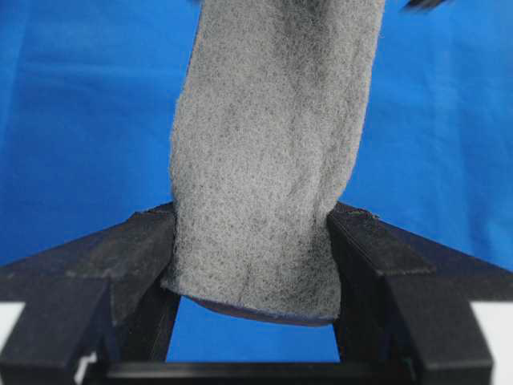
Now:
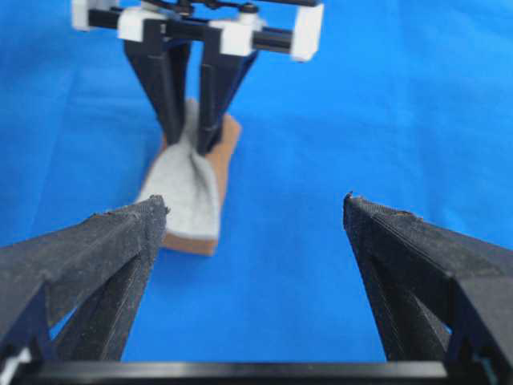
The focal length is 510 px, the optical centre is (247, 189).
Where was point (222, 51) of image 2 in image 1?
moved
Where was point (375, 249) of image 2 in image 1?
on the gripper
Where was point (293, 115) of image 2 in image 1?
hidden
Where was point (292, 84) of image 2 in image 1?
hidden
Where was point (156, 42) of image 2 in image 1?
moved
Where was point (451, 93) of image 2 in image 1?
[506, 64]
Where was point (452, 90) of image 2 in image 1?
[507, 60]
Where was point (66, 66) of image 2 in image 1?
[19, 18]
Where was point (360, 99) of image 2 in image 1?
[391, 71]
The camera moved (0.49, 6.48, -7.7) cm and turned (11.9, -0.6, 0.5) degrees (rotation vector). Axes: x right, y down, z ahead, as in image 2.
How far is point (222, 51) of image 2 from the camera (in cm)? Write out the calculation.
In image 1: it moved, so can't triangulate
Depth ≈ 27.7 cm
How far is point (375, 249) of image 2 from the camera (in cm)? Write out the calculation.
In image 1: it moves with the camera, so can't triangulate
Depth ≈ 13.4 cm
